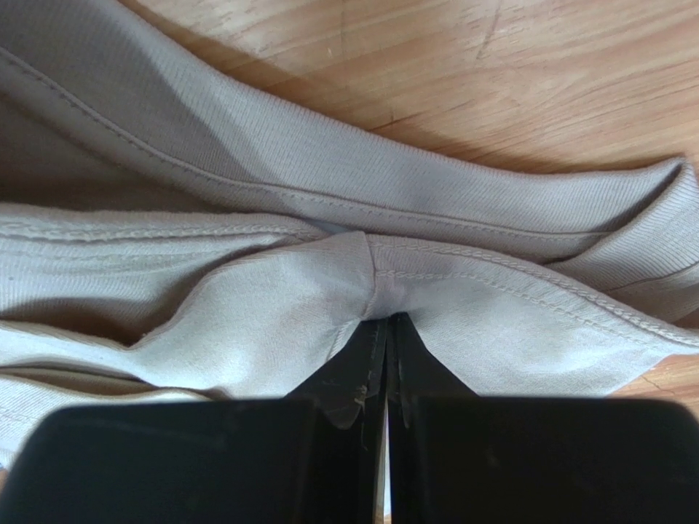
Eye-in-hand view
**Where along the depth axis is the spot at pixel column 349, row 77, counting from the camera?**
Around 8.8 cm

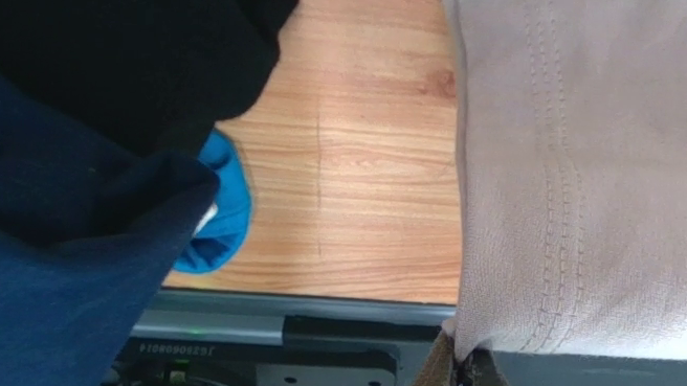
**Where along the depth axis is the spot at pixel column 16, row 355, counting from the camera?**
Around 14.0 cm

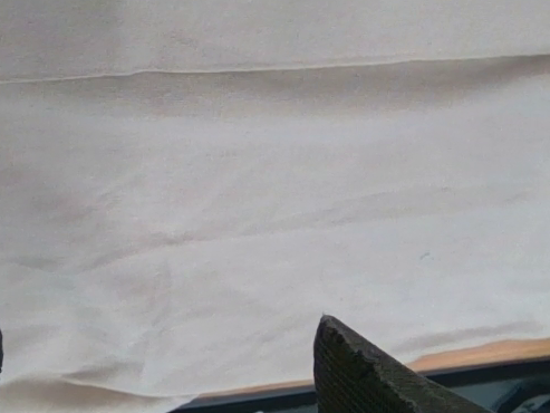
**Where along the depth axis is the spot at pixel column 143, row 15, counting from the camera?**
Around 19.3 cm

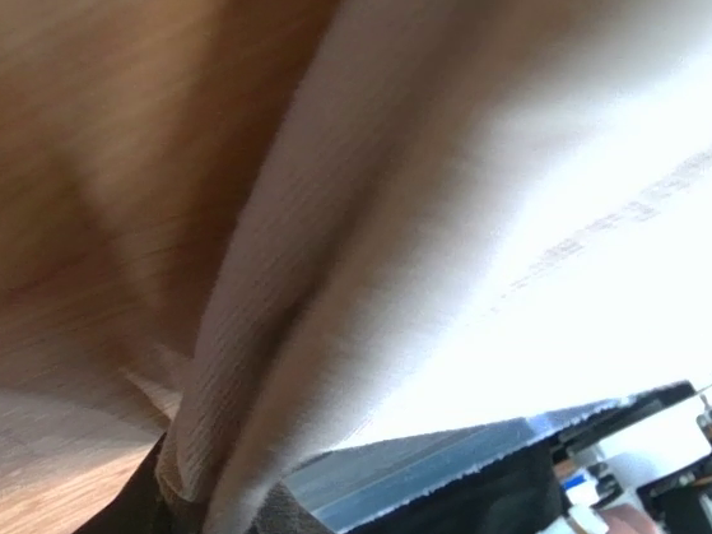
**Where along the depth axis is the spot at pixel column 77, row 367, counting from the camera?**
Around 9.3 cm

